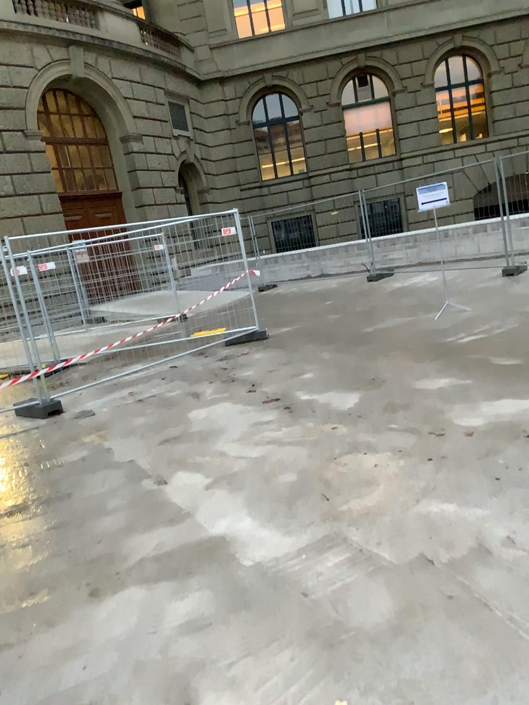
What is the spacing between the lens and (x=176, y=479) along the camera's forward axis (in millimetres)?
3883

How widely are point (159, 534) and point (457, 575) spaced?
156 cm

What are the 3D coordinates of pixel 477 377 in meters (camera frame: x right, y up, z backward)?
(1.81, -0.28, -4.96)

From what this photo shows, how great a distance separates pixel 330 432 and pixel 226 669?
2393mm

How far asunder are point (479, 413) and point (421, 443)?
23.3 inches

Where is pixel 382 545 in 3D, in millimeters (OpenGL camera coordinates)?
(544, -912, -2658)

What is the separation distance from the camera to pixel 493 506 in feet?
9.17

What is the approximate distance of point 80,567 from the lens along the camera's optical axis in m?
2.95

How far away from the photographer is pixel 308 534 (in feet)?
9.43

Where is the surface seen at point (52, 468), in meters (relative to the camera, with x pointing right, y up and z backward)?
(-1.64, -0.96, -4.53)

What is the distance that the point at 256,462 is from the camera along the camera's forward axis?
394 centimetres

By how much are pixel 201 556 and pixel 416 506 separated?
110cm

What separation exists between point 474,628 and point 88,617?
1.57m

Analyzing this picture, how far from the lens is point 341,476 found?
11.5 ft

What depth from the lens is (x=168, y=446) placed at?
4.58 m

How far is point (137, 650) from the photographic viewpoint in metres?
2.22

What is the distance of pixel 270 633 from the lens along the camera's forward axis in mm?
2186
